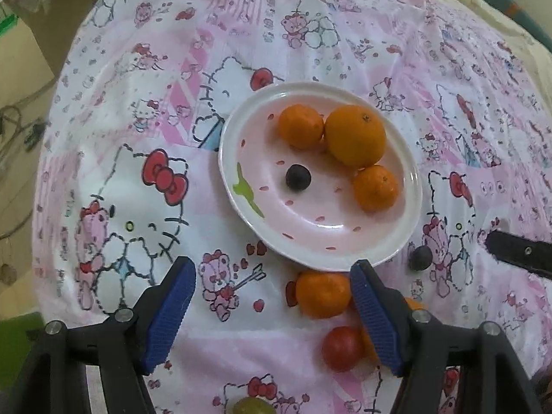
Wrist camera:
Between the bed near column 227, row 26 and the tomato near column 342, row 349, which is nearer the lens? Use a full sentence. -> Between the tomato near column 342, row 349 and the bed near column 227, row 26, the one closer to the camera is the tomato.
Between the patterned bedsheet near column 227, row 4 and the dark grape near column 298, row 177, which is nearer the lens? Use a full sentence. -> Between the dark grape near column 298, row 177 and the patterned bedsheet near column 227, row 4, the one closer to the camera is the dark grape.
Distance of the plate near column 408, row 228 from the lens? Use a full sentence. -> In this image, the depth of the plate near column 408, row 228 is roughly 21.9 centimetres.
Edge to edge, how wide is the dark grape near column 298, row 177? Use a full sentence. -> Width-wise, the dark grape near column 298, row 177 comes in at 2.3 centimetres.
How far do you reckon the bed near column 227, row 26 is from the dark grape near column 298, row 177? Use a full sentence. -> Measured point to point, the bed near column 227, row 26 and the dark grape near column 298, row 177 are 23.5 centimetres apart.
